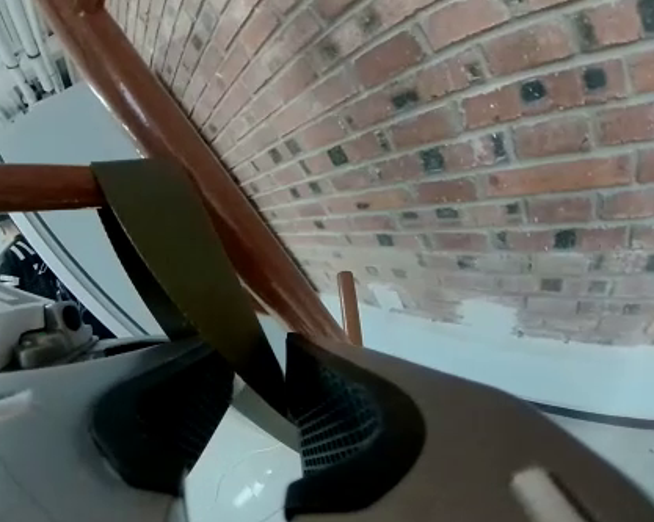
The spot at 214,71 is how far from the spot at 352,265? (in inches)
I get 26.5 inches.
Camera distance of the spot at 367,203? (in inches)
20.6 inches.
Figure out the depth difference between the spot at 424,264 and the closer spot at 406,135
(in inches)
Close to 8.5 inches.
